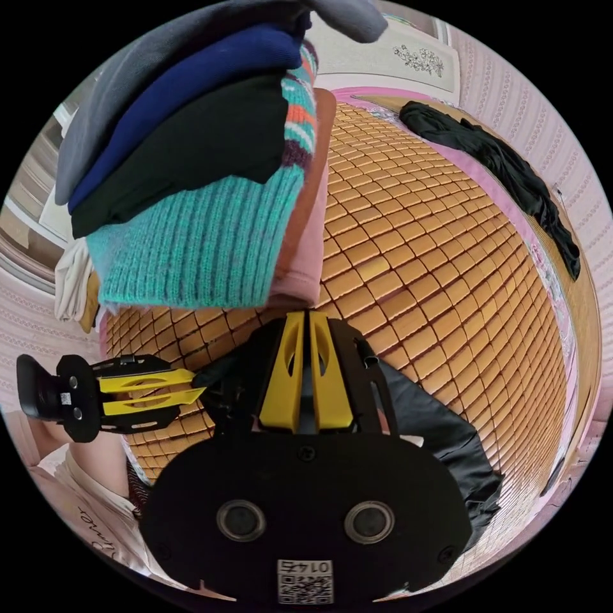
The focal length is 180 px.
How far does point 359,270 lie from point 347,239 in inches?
1.61

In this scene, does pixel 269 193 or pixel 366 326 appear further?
pixel 366 326

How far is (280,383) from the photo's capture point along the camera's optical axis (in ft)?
0.233

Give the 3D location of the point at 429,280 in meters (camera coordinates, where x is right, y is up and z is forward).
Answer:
(0.137, 0.034, 0.168)

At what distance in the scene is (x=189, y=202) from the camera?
70 mm

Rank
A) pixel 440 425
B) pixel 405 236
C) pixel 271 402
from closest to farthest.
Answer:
pixel 271 402
pixel 440 425
pixel 405 236

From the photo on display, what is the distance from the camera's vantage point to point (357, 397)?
6.4 centimetres

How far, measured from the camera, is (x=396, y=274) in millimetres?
175

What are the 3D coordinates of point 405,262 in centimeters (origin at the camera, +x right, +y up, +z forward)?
(11.4, 5.6, 17.9)

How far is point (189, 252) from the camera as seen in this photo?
73 millimetres

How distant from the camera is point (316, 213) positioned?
0.169 m

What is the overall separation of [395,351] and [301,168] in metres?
0.168

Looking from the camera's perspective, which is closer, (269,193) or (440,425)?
(269,193)

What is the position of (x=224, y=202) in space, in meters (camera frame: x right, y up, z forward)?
(-0.040, 0.055, 0.075)

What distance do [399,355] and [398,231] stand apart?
0.475ft

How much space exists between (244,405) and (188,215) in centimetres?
9.1

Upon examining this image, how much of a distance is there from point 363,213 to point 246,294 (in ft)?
0.616

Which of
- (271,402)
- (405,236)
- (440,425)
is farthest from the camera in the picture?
(405,236)

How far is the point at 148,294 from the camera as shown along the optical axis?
6.9cm

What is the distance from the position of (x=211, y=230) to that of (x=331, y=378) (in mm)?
89

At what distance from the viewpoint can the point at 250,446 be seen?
0.045 metres

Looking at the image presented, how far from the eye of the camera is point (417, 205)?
19.2 centimetres

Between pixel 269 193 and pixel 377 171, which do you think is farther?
pixel 377 171
